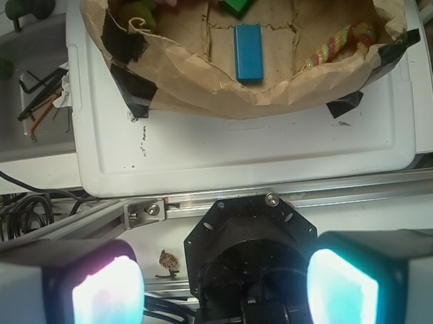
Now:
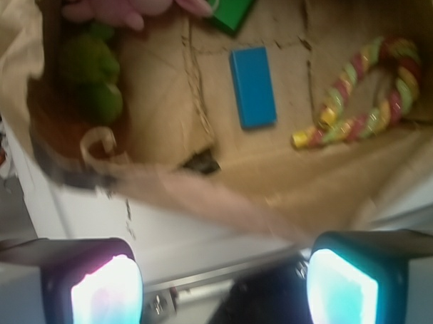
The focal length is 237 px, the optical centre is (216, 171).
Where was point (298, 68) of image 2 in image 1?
[285, 44]
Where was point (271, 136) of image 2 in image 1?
[258, 92]
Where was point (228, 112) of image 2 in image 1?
[228, 70]
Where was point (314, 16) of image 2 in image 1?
[301, 9]
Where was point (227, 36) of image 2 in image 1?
[234, 18]
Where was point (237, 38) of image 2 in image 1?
[242, 20]
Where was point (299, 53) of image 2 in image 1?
[287, 34]
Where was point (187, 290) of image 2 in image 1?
[178, 206]
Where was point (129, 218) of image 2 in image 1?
[143, 139]
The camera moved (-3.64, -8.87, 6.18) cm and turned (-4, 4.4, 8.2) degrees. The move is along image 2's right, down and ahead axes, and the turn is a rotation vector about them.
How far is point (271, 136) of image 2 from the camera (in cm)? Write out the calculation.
Match in image 1: (258, 92)
Lens distortion: small
Without the rotation = (258, 92) rotated by (4, -4.4, -8.2) degrees = (227, 70)
Parallax in y = 70 - 136 = -66 px
Pixels from centre = 70 - 171 = -101 px
Depth = (focal length · move down - pixels from centre · move ahead) / parallax = (237 · (-8.87) - (-101) · 6.18) / (-66) = (-2102.19 - (-624.18)) / (-66) = -1478.01 / (-66) = 22.4 cm
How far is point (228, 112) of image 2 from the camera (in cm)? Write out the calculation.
Match in image 1: (228, 70)
Lens distortion: small
Without the rotation = (228, 70) rotated by (4, -4.4, -8.2) degrees = (194, 50)
Parallax in y = 50 - 112 = -62 px
Pixels from centre = 50 - 171 = -121 px
Depth = (focal length · move down - pixels from centre · move ahead) / parallax = (237 · (-8.87) - (-121) · 6.18) / (-62) = (-2102.19 - (-747.78)) / (-62) = -1354.41 / (-62) = 21.8 cm
